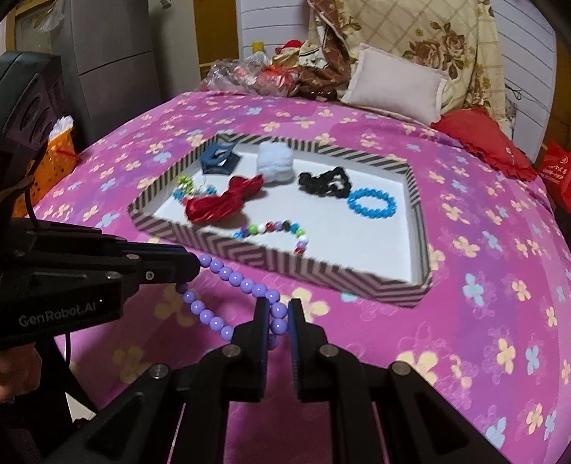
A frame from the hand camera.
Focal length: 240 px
Give the depth of the surface at (192, 150) relative to the camera.
A: 0.76 metres
B: 1.15 metres
C: 0.50 metres
D: 0.33 metres
D
what is distance of the surface at (375, 89) to the camera
A: 0.40 metres
B: 0.76 metres
C: 0.21 metres
D: 1.43 metres
B
the depth at the surface at (437, 109)?
A: 1.03 metres
B: 1.52 metres
C: 0.47 metres
D: 0.70 metres
D
